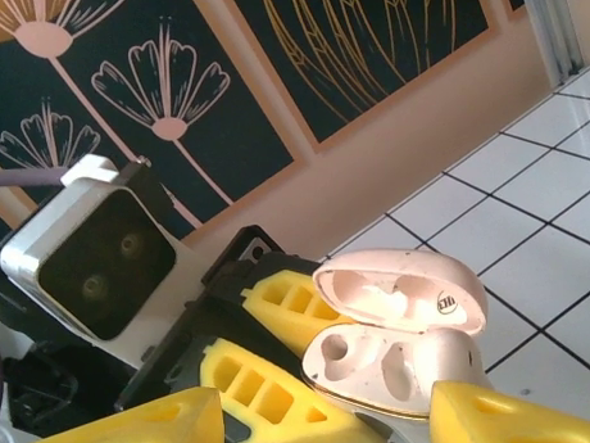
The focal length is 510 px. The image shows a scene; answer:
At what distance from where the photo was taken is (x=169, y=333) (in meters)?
0.194

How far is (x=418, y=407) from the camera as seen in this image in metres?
0.119

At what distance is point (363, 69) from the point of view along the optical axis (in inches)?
27.89

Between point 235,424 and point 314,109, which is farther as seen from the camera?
point 314,109

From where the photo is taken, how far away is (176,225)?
706 mm

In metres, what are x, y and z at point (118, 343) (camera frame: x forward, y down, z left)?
(0.191, 0.046, 0.066)

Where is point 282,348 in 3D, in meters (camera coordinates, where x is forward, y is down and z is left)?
(0.186, 0.047, 0.004)

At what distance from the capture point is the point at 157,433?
2.85 inches

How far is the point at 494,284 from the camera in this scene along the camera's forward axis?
0.496 metres

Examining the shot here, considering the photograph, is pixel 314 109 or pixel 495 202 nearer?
pixel 495 202

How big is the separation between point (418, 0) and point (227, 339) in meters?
0.647

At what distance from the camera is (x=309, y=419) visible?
142 mm

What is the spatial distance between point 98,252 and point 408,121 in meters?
0.649

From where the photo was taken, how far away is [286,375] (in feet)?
0.506

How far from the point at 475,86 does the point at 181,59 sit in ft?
1.428

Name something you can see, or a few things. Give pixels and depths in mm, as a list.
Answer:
- open case (403, 353): 134 mm

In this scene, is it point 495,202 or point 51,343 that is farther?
point 495,202

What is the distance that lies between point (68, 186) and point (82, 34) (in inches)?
19.68
